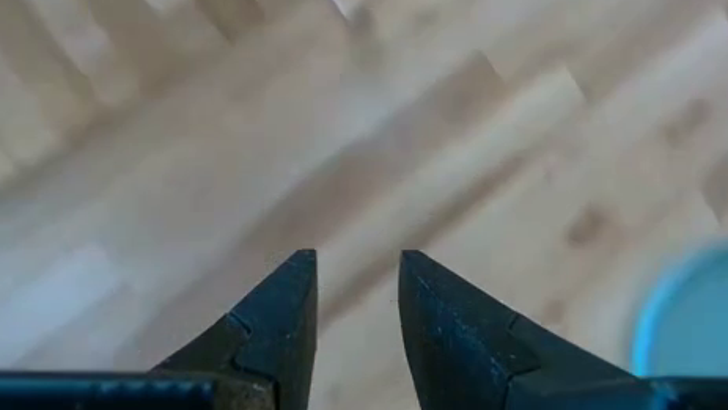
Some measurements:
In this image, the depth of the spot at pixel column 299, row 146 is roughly 32 centimeters.
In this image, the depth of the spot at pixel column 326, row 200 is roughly 33 centimeters.
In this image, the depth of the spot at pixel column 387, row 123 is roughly 34 centimeters.
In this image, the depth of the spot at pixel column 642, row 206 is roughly 40 centimeters.
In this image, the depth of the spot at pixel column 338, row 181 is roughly 33 centimeters.
